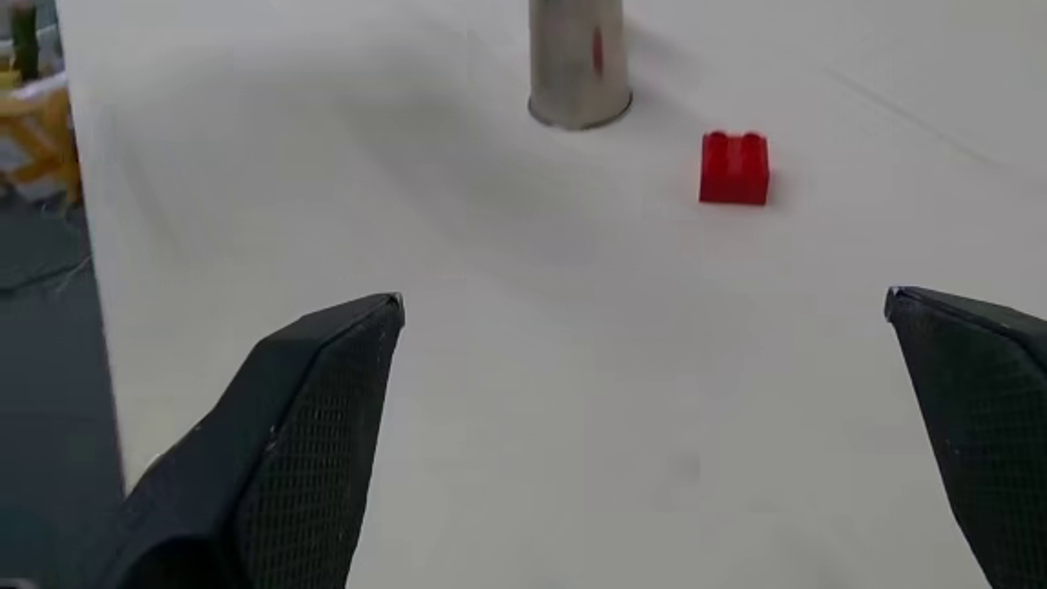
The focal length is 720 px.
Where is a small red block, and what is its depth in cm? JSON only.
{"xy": [736, 159], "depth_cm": 32.6}
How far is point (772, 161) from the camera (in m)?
0.353
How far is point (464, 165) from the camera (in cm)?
35.9
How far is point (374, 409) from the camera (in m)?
0.091
